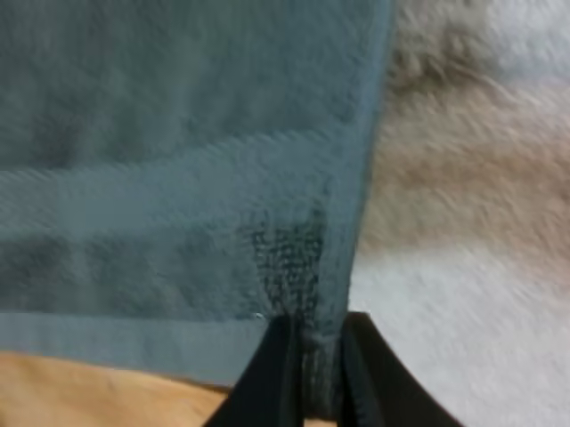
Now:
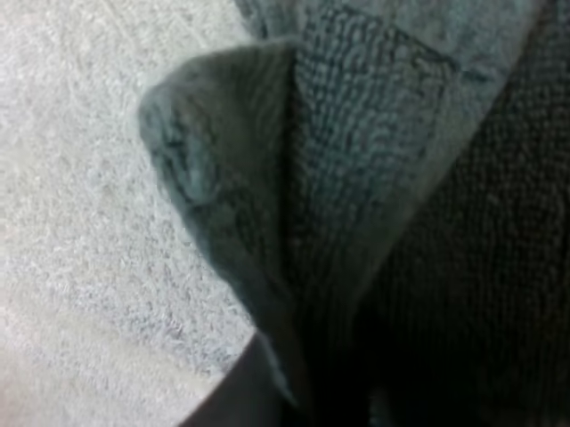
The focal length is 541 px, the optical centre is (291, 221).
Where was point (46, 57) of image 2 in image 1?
out of view
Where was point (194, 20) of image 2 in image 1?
out of view
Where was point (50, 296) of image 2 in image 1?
out of view
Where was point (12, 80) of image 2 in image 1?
out of view
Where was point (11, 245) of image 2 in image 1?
out of view
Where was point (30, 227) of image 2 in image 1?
out of view
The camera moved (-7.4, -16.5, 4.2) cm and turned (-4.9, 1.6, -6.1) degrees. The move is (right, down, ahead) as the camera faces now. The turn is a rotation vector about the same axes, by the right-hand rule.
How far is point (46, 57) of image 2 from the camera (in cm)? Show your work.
Match in image 1: out of view, so can't triangulate
Depth by eye ≈ 20.8 cm
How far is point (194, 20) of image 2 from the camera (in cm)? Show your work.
Match in image 1: out of view, so can't triangulate
Depth by eye ≈ 16.7 cm
